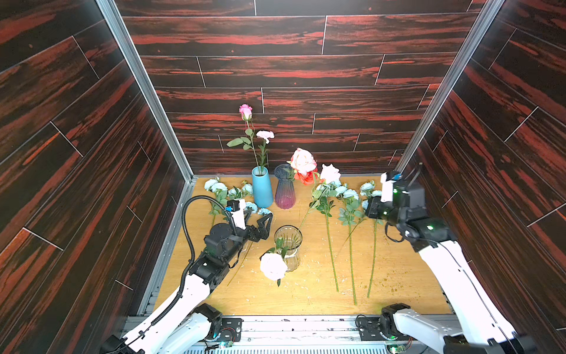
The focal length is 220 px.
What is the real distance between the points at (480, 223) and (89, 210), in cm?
122.9
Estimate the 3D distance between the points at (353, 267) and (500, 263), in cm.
45.1
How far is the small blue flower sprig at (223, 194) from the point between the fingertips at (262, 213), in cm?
42.3
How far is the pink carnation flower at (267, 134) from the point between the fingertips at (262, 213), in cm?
35.4
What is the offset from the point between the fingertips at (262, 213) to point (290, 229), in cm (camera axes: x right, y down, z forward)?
9.9, 5.9, 3.5
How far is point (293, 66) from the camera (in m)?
0.800
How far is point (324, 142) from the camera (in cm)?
106.4
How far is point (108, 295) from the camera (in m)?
0.692
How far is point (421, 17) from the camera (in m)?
0.704
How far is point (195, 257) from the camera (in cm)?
61.4
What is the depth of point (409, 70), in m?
0.822
